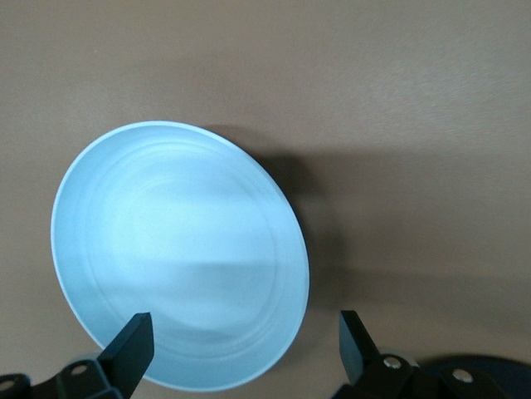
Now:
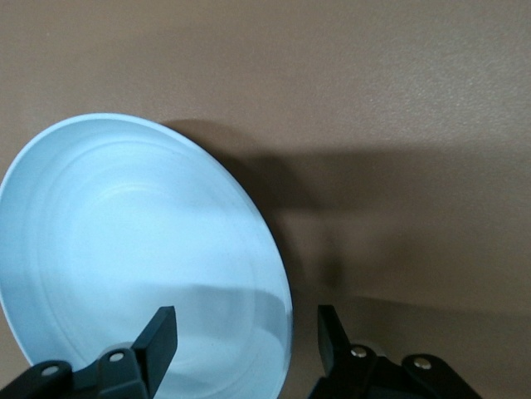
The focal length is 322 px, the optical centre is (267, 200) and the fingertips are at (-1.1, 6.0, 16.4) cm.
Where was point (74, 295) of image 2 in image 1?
[116, 269]
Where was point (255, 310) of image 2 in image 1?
[276, 276]
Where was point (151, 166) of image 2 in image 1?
[190, 162]
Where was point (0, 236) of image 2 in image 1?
[57, 220]
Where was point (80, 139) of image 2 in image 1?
[130, 141]
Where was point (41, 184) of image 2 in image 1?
[93, 178]
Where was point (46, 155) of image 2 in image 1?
[101, 154]
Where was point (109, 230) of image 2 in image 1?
[150, 215]
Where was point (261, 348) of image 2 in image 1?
[280, 304]
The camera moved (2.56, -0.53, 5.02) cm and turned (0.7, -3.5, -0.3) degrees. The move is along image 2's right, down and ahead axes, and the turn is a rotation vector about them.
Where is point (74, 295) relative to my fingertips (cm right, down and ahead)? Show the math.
Same point in image 1: (116, 269)
Lens distortion: small
With the camera's turn undone = (116, 269) rotated by (-0.7, 3.5, 0.3) degrees = (139, 271)
Disparity in x = 139 - 74 = 65 px
Pixels from centre = 139 - 267 = -128 px
Depth = (focal length * move right - pixels from centre * move ahead) / disparity = (322 * 2.56 - (-128) * 5.02) / 65 = (824.32 - (-642.56)) / 65 = 1466.88 / 65 = 22.6 cm
Right of the camera: about -13.7 cm
Down from the camera: about 6.7 cm
From the fingertips = (right, down, depth) - fingertips = (-13.7, 6.7, 22.6) - (-1.1, 6.0, 16.4) = (-12.6, 0.7, 6.2) cm
If I closed now, would that point be between the fingertips? no
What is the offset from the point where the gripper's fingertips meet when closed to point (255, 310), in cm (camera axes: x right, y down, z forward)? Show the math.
Same point in image 1: (276, 276)
Lens distortion: small
With the camera's turn undone = (276, 276) rotated by (-0.7, 3.5, 0.3) degrees = (295, 281)
Disparity in x = 295 - 255 = 40 px
Pixels from centre = 295 - 267 = 28 px
Depth = (focal length * move right - pixels from centre * move ahead) / disparity = (322 * 2.56 - 28 * 5.02) / 40 = (824.32 - 140.56) / 40 = 683.76 / 40 = 17.1 cm
Right of the camera = (x - centre x) * depth / focal length = (255 - 267) * 17.1 / 322 = -0.6 cm
Down from the camera = (y - centre y) * depth / focal length = (310 - 200) * 17.1 / 322 = 5.8 cm
From the fingertips = (right, down, depth) - fingertips = (-0.6, 5.8, 17.1) - (-1.1, 6.0, 16.4) = (0.5, -0.2, 0.7) cm
If I closed now, would that point be between the fingertips? maybe
